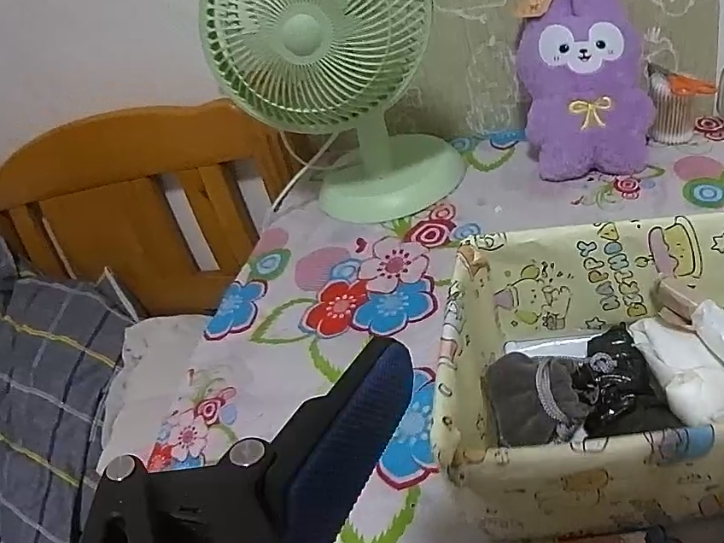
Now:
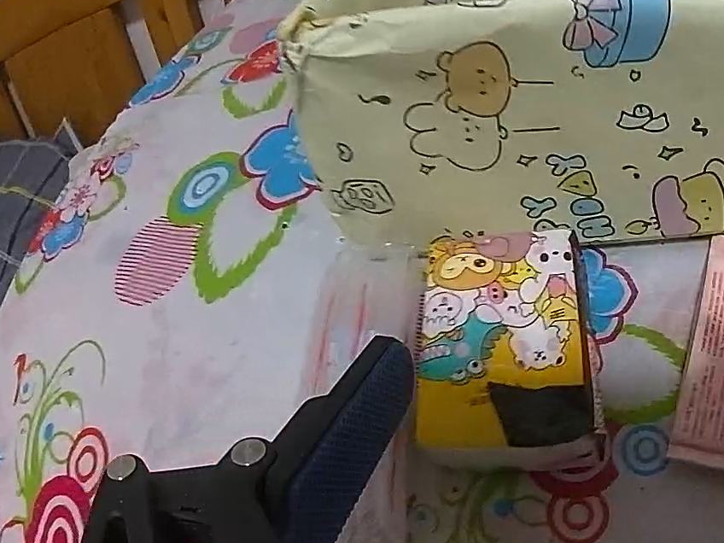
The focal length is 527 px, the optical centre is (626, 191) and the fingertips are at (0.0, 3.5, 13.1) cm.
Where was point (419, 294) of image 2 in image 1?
out of view
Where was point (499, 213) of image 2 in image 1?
[594, 522]
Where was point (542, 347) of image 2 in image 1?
out of view
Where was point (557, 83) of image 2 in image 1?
[638, 476]
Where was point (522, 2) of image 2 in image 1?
[616, 445]
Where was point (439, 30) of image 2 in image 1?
[561, 465]
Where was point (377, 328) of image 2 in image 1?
out of view
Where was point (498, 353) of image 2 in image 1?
out of view
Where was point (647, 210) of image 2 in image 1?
[694, 509]
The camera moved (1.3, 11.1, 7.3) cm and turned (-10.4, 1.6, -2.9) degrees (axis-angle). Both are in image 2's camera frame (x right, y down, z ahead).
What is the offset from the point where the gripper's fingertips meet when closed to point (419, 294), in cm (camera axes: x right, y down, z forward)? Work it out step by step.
In image 1: out of view, so can't triangulate
Depth by eye ≈ 15.0 cm
Right of the camera ≈ -6.3 cm
Down from the camera ≈ 3.1 cm
From the fingertips = (right, down, depth) − fingertips = (-6.3, 3.1, 15.0) − (0.0, 3.5, 13.1) = (-6.3, -0.4, 1.9) cm
Between the fingers? no
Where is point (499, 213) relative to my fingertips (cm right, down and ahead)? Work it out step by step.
In image 1: (594, 522)
Lens distortion: too large to triangulate
Depth by eye ≈ 17.4 cm
Right of the camera = (x − centre x) × depth ÷ focal length = (499 − 626) × 17.4 ÷ 527 = -4.2 cm
Down from the camera = (y − centre y) × depth ÷ focal length = (213 − 191) × 17.4 ÷ 527 = 0.7 cm
From the fingertips = (right, down, depth) − fingertips = (-4.2, 0.7, 17.4) − (0.0, 3.5, 13.1) = (-4.2, -2.8, 4.3) cm
Between the fingers? no
